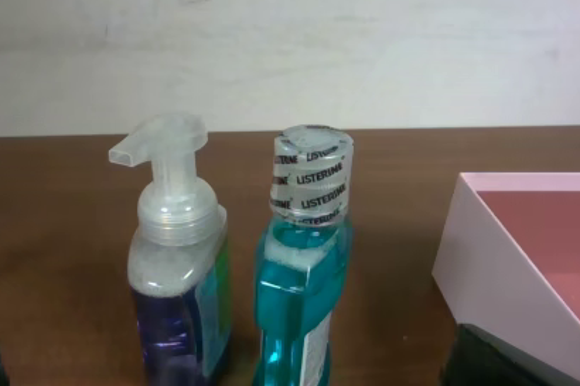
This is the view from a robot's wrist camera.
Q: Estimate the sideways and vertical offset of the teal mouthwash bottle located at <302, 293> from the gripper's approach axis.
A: Right by 2.9 cm; down by 4.3 cm.
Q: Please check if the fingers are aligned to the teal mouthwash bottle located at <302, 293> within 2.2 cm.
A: No.
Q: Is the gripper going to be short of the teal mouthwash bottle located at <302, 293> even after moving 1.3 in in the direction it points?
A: Yes.
